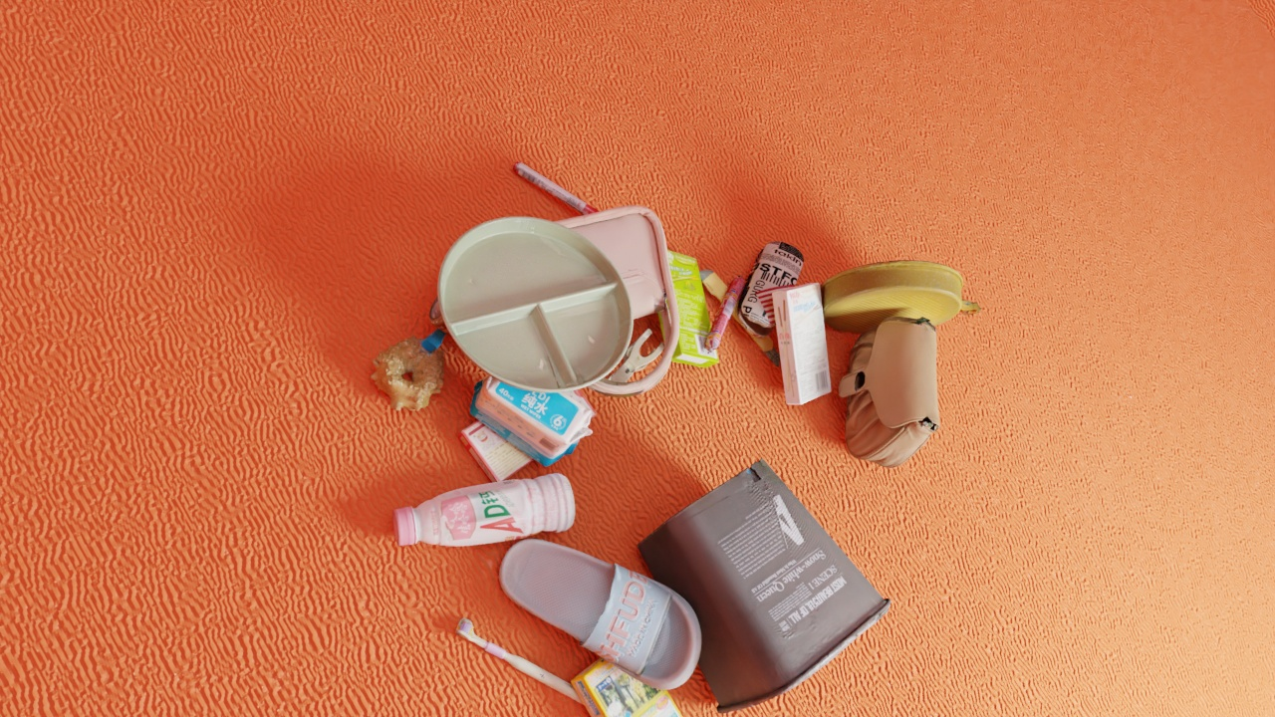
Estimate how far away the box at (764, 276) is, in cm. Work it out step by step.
Endpoints: (790, 244), (752, 328)
Physical size: about 13.1 cm
Size in the image = sqrt((790 - 752)^2 + (328 - 244)^2) = 92 px
Focal length: about 910 px
Depth = focal length * physical size / size in the image = 910 * 13.1 / 92 = 129.6 cm
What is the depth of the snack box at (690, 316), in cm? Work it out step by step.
Endpoints: (690, 256), (696, 366)
Physical size: about 14.7 cm
Size in the image = sqrt((696 - 690)^2 + (366 - 256)^2) = 110 px
Depth = focal length * physical size / size in the image = 910 * 14.7 / 110 = 121.6 cm
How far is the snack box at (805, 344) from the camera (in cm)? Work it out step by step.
Endpoints: (795, 286), (809, 401)
Physical size: about 15.9 cm
Size in the image = sqrt((809 - 795)^2 + (401 - 286)^2) = 116 px
Depth = focal length * physical size / size in the image = 910 * 15.9 / 116 = 124.7 cm
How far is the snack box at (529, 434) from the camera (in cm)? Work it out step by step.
Endpoints: (463, 432), (592, 432)
Physical size: about 15.4 cm
Size in the image = 592 - 463 = 129 px
Depth = focal length * physical size / size in the image = 910 * 15.4 / 129 = 108.6 cm
